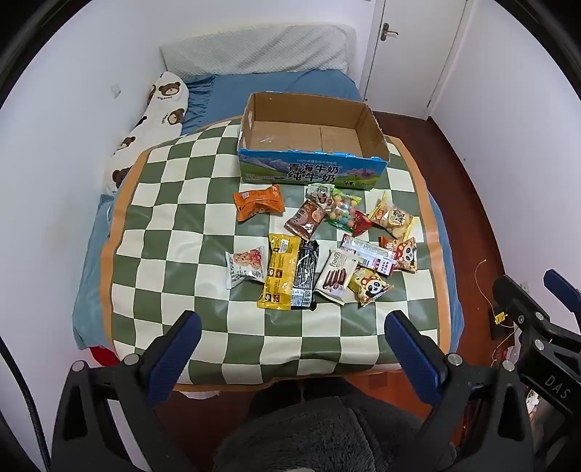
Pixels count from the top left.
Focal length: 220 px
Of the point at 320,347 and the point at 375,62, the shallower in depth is the point at 320,347.
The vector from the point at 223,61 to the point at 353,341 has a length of 199 centimeters.
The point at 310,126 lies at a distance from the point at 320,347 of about 60 centimeters.
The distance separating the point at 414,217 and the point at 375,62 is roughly 182 centimeters.
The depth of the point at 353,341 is 42 centimeters.
